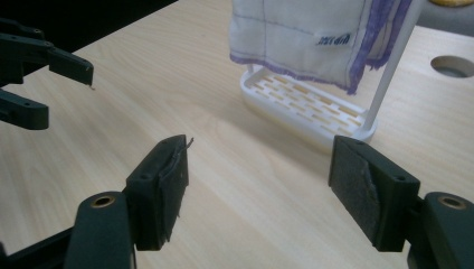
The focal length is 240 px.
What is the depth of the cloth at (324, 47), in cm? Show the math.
Actual size ~ 12.9 cm
Edges: (230, 47), (391, 47)
Size in pixels = 391 - 230 = 161 px
Distance from the camera = focal length * actual size / size in pixels = 240 * 12.9 / 161 = 19.2 cm
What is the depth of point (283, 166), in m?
0.25
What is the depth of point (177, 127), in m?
0.30
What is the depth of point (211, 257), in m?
0.20
